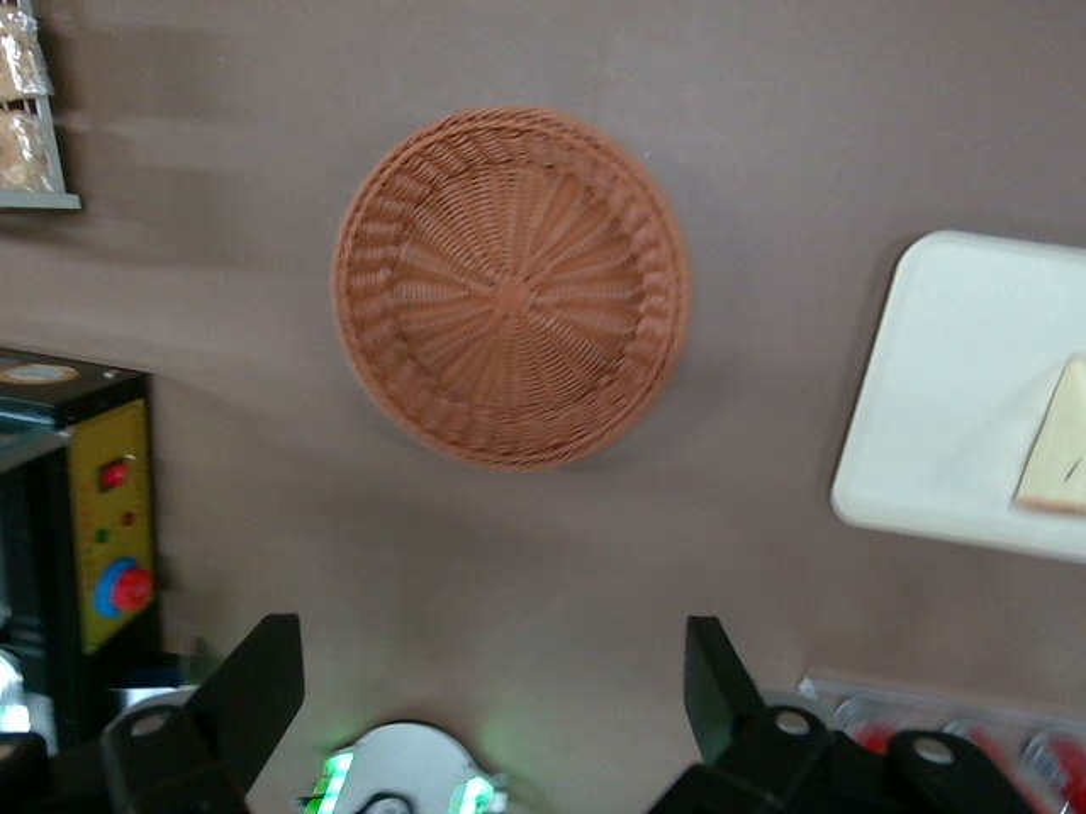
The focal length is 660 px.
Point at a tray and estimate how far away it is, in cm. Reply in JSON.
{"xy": [952, 390], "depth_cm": 57.5}
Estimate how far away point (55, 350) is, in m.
0.65
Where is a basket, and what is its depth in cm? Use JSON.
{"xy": [509, 287], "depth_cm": 57.5}
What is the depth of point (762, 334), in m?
0.58
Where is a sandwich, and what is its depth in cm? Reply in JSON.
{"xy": [1056, 445], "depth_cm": 58.0}
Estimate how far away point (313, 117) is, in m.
0.56
